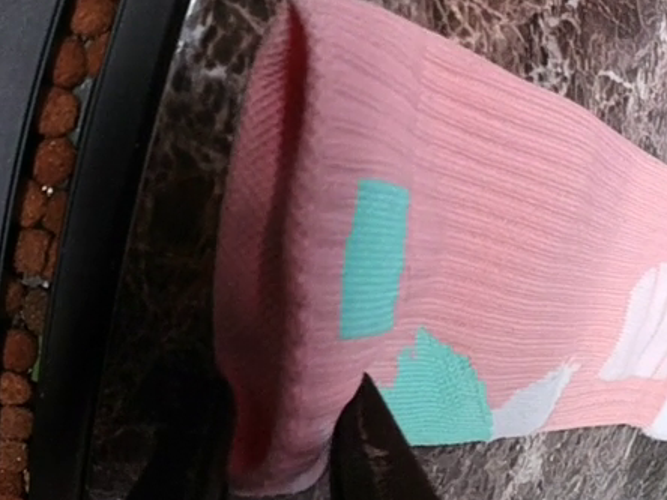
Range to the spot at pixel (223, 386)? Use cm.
7.2 cm
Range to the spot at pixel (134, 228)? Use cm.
7.9 cm
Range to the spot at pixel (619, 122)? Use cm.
13.0 cm
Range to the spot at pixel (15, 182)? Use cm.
6.9 cm
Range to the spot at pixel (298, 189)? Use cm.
7.4 cm
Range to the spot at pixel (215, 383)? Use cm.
7.2 cm
